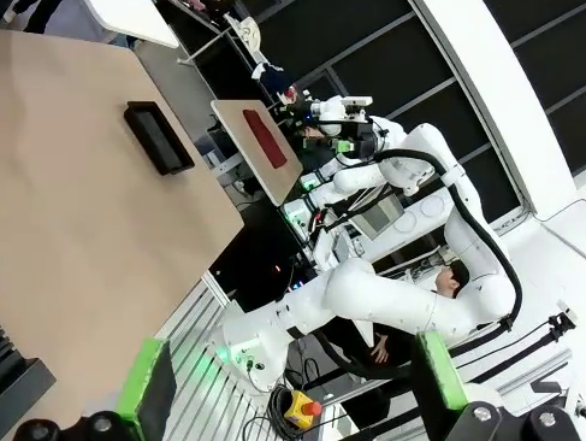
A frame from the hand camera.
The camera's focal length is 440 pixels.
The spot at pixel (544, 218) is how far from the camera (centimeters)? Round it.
444 cm.
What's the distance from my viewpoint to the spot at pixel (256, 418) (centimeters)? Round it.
99 cm.
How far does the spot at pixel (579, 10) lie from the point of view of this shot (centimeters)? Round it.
381 cm.
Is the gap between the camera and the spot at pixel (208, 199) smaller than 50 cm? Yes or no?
No.
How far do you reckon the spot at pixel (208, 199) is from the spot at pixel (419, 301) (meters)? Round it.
0.55 m.
